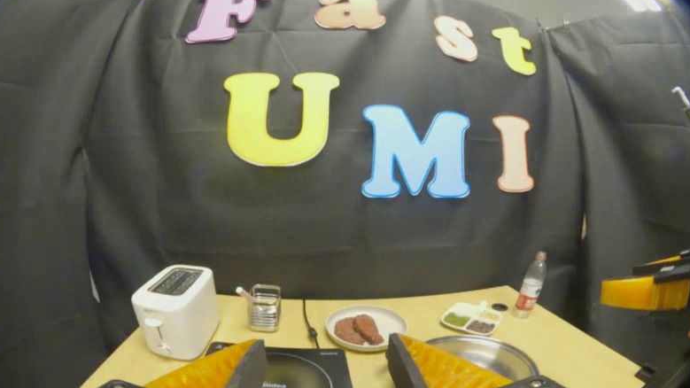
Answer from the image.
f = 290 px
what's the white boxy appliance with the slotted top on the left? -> A toaster
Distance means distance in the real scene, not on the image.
From pixel x=319, y=357, how far is pixel x=370, y=182? -> It's about 58.3 centimeters.
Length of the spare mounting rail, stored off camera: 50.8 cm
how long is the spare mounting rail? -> The spare mounting rail is 50.8 cm long.
Could you figure out which of pixel x=319, y=357 and the bottle at x=530, y=296 is farther away? -> The bottle at x=530, y=296.
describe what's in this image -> A light wood table with a toaster, a cooktop, a plate of meat, a divided dish, a metal pan and a bottle sits in front of a black curtain with colourful letters, with orange gripper fingers at the bottom edge.
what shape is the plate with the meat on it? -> Round
Which is nearer in depth, the toaster at x=174, y=310 or the spot at x=484, y=354? -> The toaster is the nearer one.
Can you estimate how far the bottle at x=530, y=296 is from the toaster at x=174, y=310? -> 93.5 centimeters or so.
